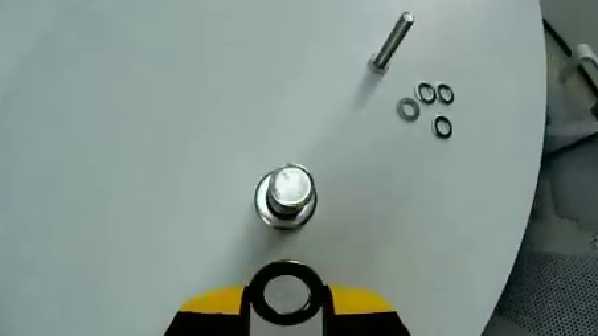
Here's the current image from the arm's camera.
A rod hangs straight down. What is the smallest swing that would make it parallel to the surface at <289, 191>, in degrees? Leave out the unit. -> 83
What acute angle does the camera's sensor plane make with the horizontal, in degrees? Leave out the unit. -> 13
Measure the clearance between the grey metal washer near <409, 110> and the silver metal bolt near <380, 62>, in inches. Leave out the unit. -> 1.0
